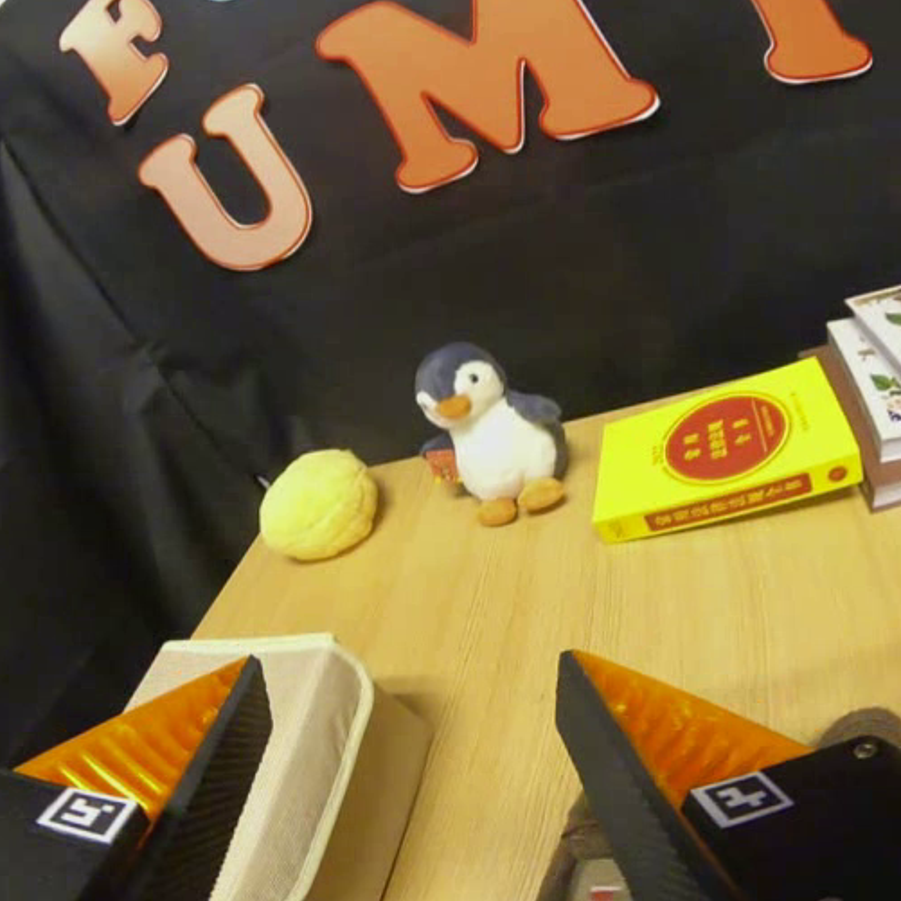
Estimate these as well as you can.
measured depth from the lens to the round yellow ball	73.6 centimetres.
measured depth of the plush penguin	65.7 centimetres.
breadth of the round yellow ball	15.2 centimetres.
